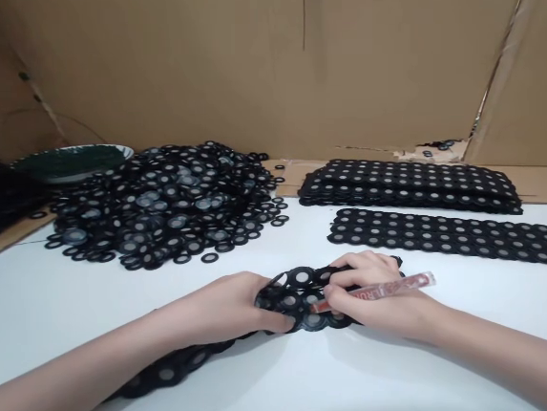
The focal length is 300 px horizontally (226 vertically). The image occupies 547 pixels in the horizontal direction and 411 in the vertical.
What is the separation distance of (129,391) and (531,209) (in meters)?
0.537

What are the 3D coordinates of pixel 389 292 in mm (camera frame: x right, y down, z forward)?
(88, 88, 214)

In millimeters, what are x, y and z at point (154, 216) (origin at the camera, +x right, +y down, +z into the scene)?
(-138, 20, 413)

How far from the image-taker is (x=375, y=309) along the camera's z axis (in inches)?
8.39

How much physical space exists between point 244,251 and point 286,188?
17.9 centimetres

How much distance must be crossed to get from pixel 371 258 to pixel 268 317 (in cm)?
11.5

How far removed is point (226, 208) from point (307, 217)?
0.361 ft

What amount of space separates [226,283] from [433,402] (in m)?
0.191

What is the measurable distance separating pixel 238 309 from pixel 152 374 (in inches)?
3.53

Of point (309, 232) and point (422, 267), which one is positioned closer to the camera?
point (422, 267)

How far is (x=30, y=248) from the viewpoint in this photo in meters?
0.450

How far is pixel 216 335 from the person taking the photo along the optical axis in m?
0.217

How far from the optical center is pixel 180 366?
9.53 inches

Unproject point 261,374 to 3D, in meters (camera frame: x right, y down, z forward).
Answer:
(-0.009, 0.174, 0.235)

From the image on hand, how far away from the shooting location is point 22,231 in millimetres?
485

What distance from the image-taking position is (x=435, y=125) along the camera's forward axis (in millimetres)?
620

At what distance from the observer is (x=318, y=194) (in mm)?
460

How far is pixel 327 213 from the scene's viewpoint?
0.438 metres

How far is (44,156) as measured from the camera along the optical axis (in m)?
0.657
